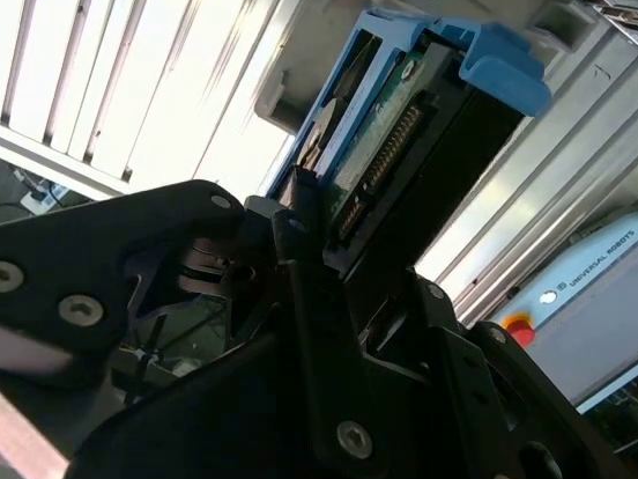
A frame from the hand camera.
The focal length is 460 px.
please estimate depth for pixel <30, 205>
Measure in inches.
55.0
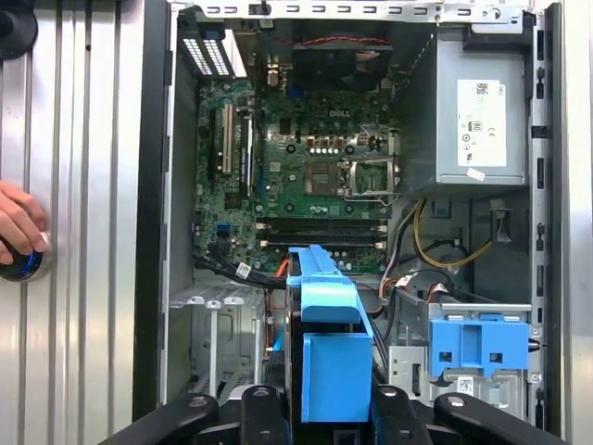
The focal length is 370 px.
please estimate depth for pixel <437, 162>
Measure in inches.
12.8
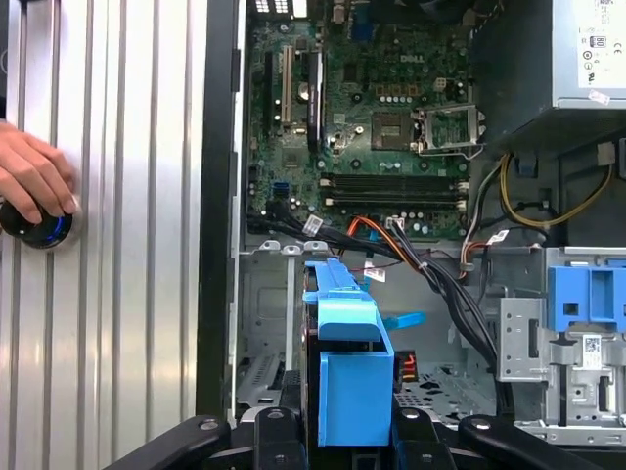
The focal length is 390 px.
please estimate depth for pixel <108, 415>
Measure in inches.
17.4
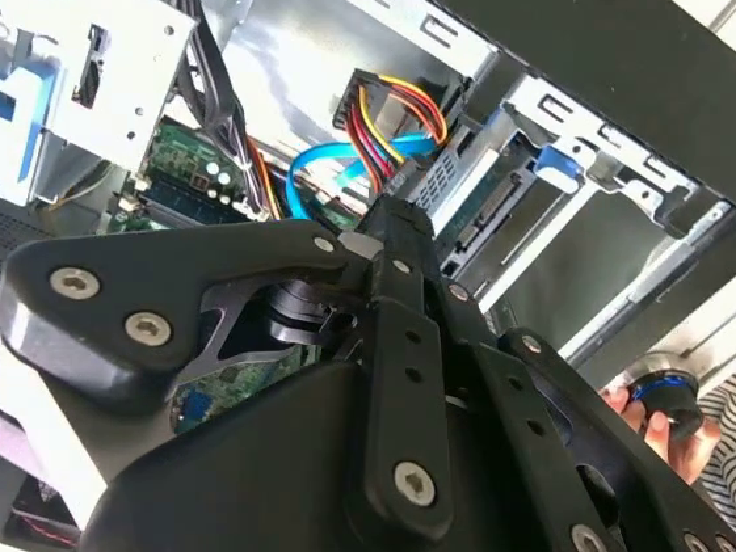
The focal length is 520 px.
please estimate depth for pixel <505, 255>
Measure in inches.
8.7
